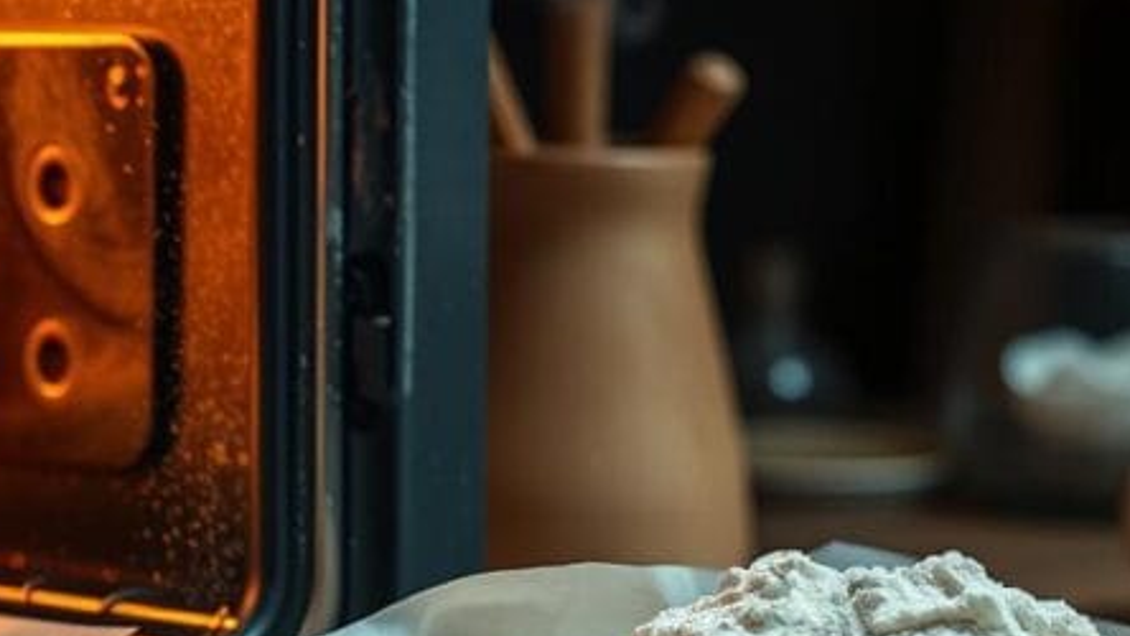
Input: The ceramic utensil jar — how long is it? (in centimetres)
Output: About 14 cm, I think.
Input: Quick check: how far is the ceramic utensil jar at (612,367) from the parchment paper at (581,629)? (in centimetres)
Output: My estimate is 32 cm.
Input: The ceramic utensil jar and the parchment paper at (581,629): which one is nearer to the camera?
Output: Going with the parchment paper.
